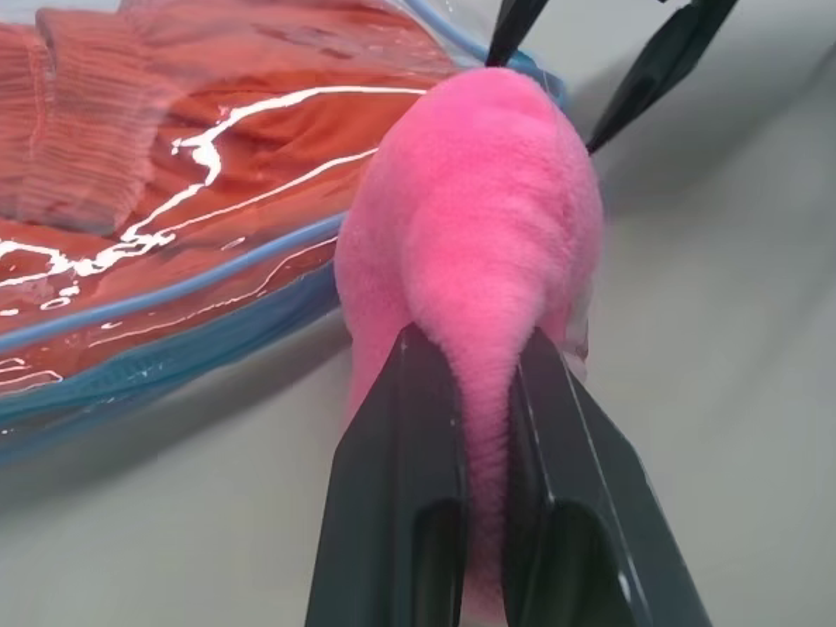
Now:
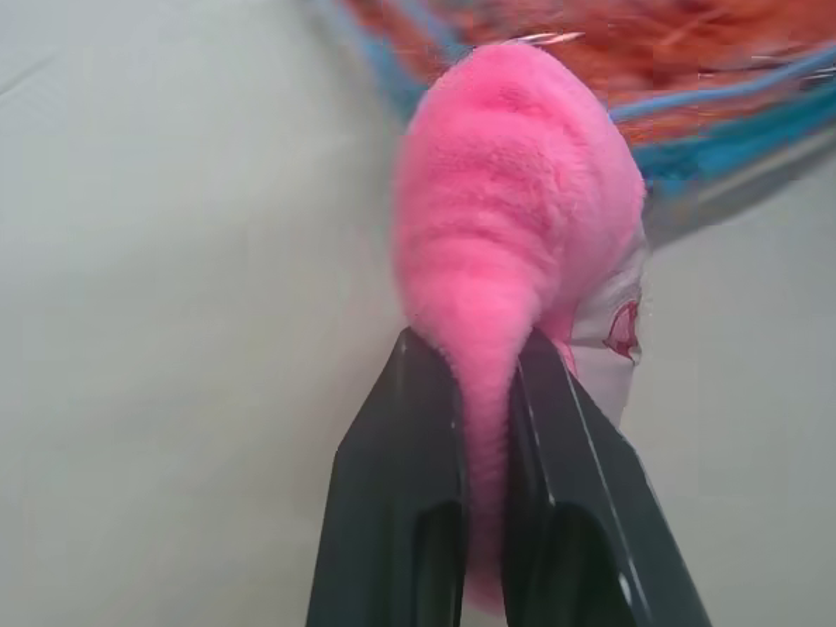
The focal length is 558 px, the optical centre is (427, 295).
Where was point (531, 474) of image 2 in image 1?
on the gripper
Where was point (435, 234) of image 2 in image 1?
moved
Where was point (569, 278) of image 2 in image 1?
moved
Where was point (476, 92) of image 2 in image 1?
moved
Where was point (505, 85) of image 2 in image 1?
moved
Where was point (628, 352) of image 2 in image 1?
on the gripper
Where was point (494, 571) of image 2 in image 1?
on the gripper
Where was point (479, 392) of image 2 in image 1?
moved
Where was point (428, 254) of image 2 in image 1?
moved
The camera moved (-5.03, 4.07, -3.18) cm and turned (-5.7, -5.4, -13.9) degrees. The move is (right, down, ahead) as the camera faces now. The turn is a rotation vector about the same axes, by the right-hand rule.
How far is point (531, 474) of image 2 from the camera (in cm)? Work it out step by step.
In image 1: it moves with the camera, so can't triangulate
Estimated depth: about 6.0 cm
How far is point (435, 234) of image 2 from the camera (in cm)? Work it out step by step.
In image 1: it moved, so can't triangulate
Estimated depth: about 8.0 cm
